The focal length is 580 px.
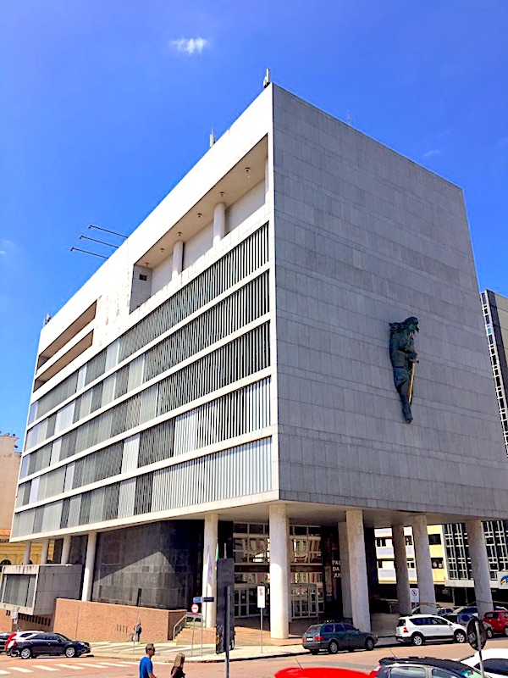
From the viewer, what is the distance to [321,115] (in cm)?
4369

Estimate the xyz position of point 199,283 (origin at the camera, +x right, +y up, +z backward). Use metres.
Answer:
(-4.29, 4.36, -45.84)

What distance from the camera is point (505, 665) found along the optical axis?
14.8 metres

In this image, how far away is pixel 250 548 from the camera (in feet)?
151

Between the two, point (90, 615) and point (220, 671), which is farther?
point (90, 615)

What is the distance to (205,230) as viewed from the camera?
51.0 m

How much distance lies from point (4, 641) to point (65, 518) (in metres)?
16.0

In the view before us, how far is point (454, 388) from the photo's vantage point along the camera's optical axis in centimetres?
4562

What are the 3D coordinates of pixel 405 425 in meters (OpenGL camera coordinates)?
(10.49, -5.96, -40.47)

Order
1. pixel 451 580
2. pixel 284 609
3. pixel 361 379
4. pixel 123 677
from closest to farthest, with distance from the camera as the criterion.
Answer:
pixel 123 677 → pixel 284 609 → pixel 361 379 → pixel 451 580

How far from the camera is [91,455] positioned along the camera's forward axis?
58.2 meters

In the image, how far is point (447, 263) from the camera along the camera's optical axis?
164 ft

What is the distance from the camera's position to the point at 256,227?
129 ft

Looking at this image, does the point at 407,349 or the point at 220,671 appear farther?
the point at 407,349

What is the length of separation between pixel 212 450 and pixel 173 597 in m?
12.8

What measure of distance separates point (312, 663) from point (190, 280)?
97.9 ft

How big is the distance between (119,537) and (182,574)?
1076 cm

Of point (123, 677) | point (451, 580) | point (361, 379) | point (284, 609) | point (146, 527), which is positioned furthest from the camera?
point (451, 580)

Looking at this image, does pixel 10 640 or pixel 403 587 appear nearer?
pixel 10 640

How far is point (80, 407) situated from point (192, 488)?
93.8ft

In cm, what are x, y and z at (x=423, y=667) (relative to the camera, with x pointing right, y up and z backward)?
(367, -709, -1260)

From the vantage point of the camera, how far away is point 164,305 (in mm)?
50375

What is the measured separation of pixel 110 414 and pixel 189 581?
739 inches
